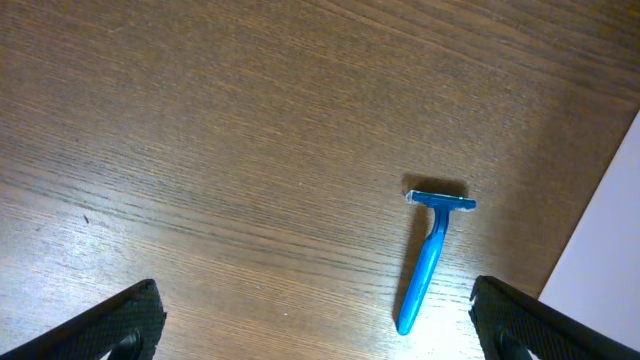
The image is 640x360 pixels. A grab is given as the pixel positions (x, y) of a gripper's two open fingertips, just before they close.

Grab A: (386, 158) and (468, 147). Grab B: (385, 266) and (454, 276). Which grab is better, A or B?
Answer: B

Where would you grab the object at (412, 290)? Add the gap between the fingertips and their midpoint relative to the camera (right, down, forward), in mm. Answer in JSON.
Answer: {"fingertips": [[395, 266], [447, 266]], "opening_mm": 37, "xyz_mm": [70, 60, 226]}

